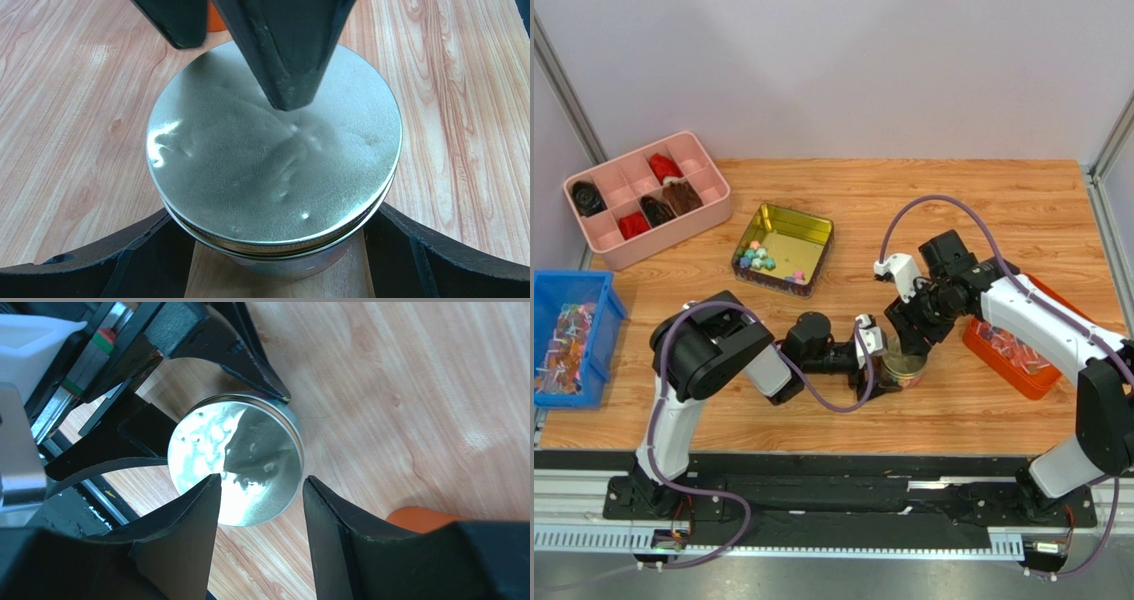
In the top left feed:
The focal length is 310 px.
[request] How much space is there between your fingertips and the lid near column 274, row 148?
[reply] 6.0 cm.
